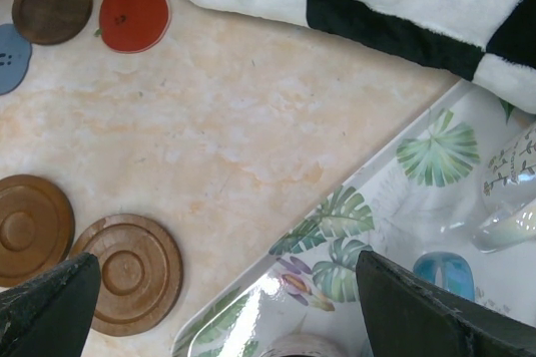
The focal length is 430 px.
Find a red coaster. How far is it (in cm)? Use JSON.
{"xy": [133, 10], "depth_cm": 45.2}
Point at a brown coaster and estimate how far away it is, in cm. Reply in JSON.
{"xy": [133, 247], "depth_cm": 39.5}
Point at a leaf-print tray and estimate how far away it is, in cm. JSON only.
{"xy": [402, 211], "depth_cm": 37.2}
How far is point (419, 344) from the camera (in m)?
0.099
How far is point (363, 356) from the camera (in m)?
0.353
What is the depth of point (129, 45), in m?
0.445
